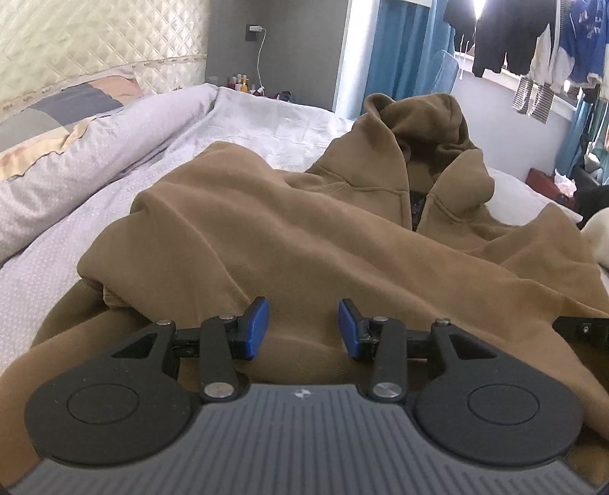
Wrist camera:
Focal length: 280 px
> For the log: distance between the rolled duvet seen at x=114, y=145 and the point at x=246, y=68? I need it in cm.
117.4cm
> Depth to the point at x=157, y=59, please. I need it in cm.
72.4cm
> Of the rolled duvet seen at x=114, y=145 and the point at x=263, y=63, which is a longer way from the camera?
The point at x=263, y=63
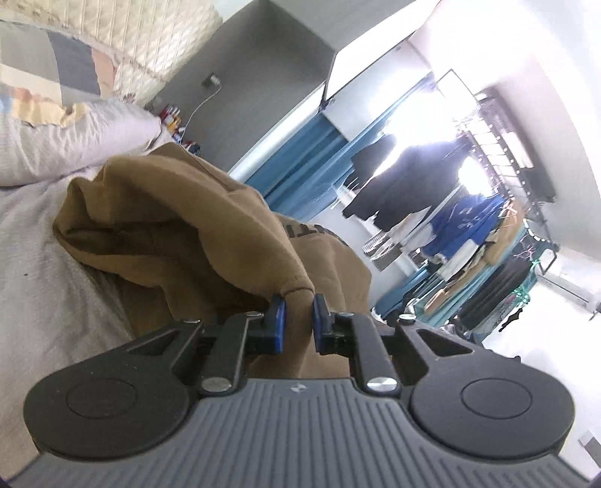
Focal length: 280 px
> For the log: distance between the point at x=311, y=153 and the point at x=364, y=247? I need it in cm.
95.4cm
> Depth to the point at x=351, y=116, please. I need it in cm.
232.3cm
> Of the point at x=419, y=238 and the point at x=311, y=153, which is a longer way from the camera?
The point at x=311, y=153
